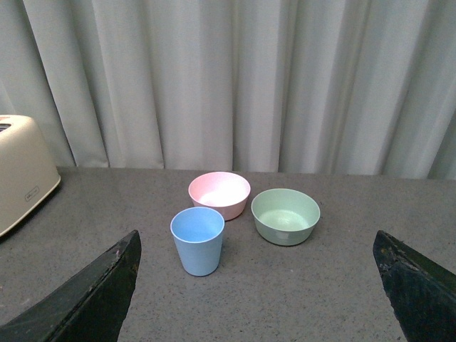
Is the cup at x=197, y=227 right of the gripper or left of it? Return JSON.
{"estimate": "left"}
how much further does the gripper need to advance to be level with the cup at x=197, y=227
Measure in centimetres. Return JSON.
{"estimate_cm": 27.2}
